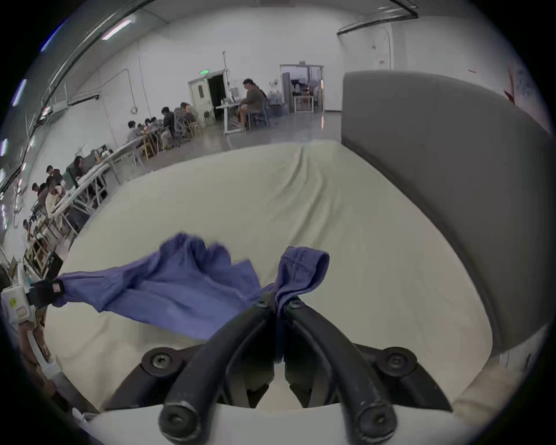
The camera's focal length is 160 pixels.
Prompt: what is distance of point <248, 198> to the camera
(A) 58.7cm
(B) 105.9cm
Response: A

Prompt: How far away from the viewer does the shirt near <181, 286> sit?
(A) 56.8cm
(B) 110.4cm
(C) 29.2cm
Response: C

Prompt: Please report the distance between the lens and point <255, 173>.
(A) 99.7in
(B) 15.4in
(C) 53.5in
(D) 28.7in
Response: D

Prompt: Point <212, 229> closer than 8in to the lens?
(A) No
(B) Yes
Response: A

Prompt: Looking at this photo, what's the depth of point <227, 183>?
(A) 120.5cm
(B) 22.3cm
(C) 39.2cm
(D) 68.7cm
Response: D

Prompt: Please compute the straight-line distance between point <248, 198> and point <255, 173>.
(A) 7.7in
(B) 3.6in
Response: A

